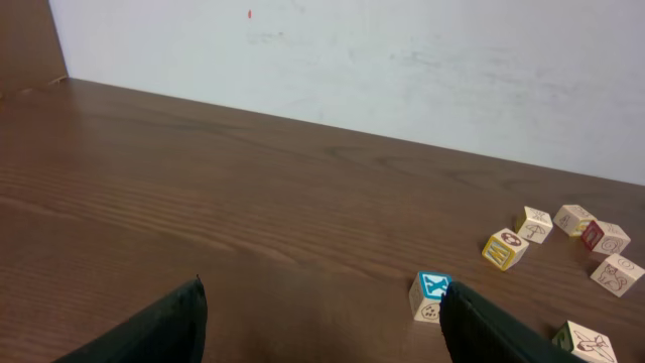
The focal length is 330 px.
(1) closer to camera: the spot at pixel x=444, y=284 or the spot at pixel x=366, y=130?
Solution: the spot at pixel x=444, y=284
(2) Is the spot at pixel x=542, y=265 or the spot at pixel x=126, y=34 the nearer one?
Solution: the spot at pixel x=542, y=265
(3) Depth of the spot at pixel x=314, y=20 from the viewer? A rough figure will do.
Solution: 52 centimetres
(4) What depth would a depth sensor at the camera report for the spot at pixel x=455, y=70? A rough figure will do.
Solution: 53 centimetres
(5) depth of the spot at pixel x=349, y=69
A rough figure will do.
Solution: 55 centimetres
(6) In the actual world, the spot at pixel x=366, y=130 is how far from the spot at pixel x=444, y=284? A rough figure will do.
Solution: 37 centimetres
